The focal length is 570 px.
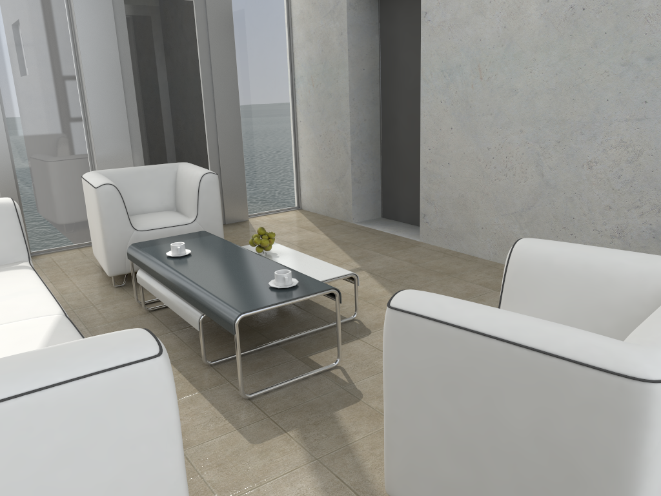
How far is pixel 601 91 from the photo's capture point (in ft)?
10.5

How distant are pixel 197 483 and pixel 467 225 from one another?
290 centimetres

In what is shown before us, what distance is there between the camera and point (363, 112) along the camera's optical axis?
5.19m

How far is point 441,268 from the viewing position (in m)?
3.95

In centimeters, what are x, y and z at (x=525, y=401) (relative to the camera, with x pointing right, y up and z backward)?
(43, -34, -127)

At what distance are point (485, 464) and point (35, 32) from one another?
4.55 m

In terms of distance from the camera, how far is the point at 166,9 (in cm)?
484

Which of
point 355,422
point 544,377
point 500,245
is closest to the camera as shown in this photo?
point 544,377

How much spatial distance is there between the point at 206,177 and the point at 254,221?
1.64 meters

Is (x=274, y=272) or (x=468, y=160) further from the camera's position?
(x=468, y=160)

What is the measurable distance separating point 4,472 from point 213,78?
4501 millimetres

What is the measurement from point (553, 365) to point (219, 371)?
176 centimetres

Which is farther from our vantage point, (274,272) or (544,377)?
(274,272)

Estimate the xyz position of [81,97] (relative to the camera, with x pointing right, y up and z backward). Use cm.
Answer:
(-203, 123, -466)

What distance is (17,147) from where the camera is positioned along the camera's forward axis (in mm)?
4476

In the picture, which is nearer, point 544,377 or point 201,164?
point 544,377

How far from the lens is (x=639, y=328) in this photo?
1.30 m

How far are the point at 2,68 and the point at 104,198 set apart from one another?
1.61 m

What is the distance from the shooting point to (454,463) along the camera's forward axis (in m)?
1.45

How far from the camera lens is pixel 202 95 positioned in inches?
203

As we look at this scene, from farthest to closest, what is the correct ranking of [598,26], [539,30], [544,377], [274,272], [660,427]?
1. [539,30]
2. [598,26]
3. [274,272]
4. [544,377]
5. [660,427]

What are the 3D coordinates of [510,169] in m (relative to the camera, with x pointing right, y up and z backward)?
(1.20, 0.52, -3.81)

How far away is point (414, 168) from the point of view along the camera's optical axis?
505 centimetres
